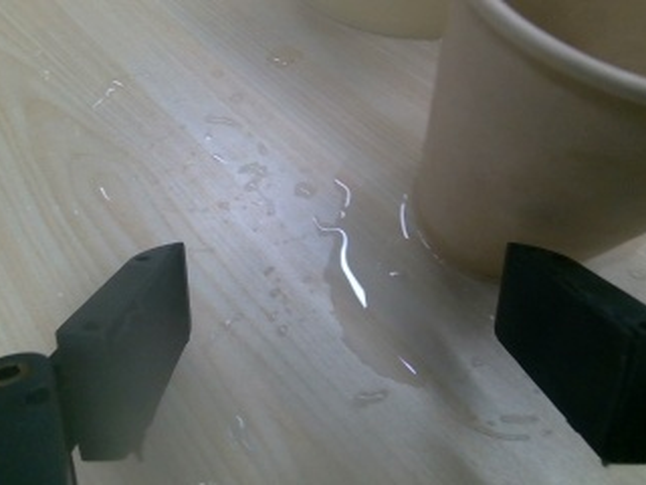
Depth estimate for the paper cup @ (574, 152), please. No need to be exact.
The camera is 7 centimeters from the paper cup @ (574, 152).
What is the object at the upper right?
It is a plain beige container that looks like a paper cup.
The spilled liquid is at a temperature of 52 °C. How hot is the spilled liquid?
The spilled liquid is at 52 °C.
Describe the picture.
Between two black gripper jaws, clear liquid is spilled on a pale wood-grain surface, with a beige cup-like container at the right and part of another at the top.
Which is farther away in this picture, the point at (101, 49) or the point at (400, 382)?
I think the point at (101, 49).
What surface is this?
It is a light surface with a wood-grain pattern.
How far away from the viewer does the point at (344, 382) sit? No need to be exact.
12 centimeters from the camera.
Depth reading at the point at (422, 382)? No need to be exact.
About 12 centimeters.
